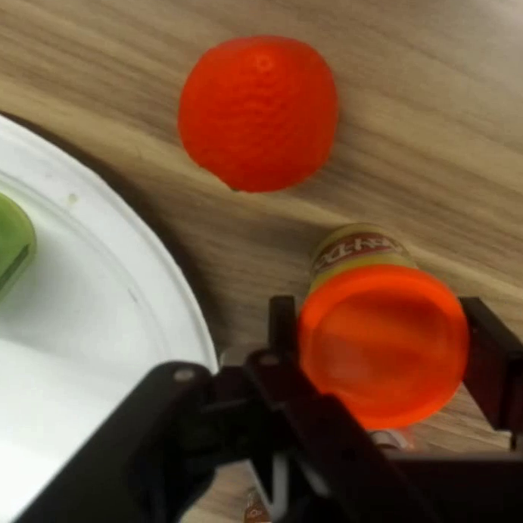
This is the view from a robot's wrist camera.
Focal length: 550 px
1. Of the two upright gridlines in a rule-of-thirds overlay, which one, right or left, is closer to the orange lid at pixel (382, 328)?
right
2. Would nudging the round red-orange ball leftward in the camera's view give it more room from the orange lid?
yes
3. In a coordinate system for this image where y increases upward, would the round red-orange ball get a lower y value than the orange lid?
no
